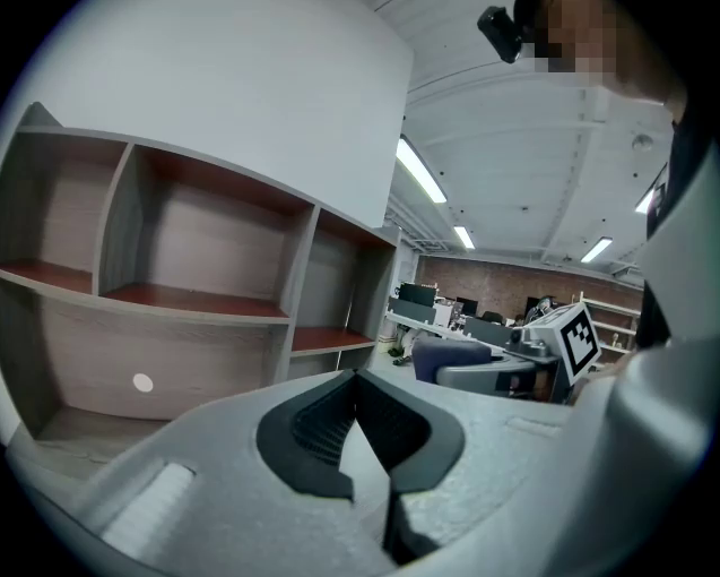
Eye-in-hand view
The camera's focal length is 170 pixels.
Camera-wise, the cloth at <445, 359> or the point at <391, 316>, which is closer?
cloth at <445, 359>
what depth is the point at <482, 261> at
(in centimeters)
432
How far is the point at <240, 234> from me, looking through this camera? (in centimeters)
31
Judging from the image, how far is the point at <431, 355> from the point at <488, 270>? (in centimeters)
540
